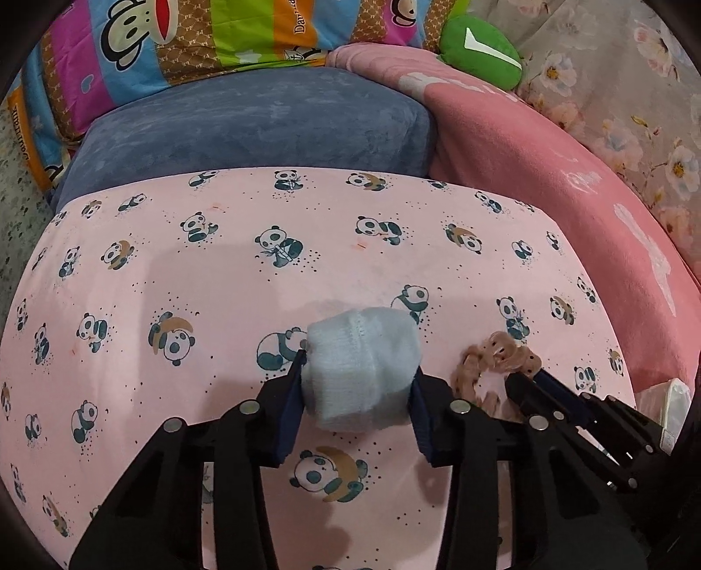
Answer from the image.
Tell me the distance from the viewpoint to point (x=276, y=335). 0.139 metres
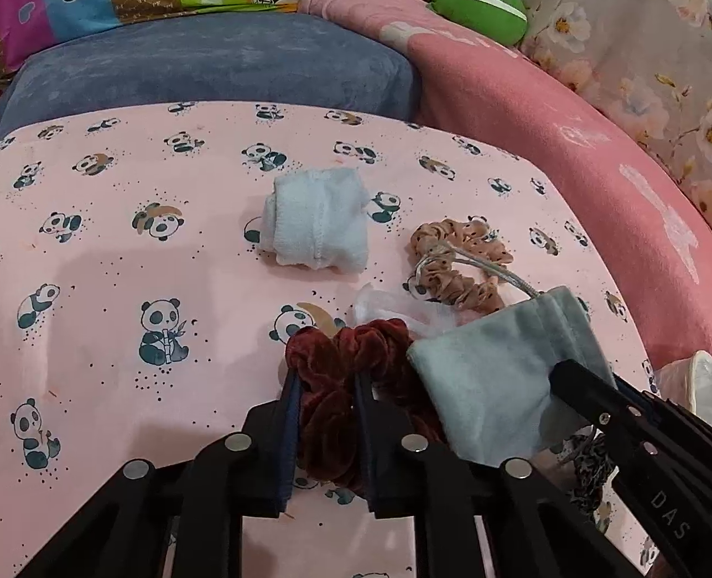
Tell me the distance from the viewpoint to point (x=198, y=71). 0.330 metres
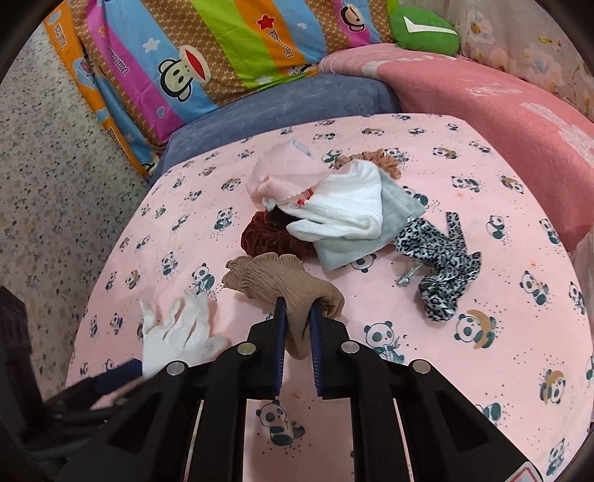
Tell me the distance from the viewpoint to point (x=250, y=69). 0.645 metres
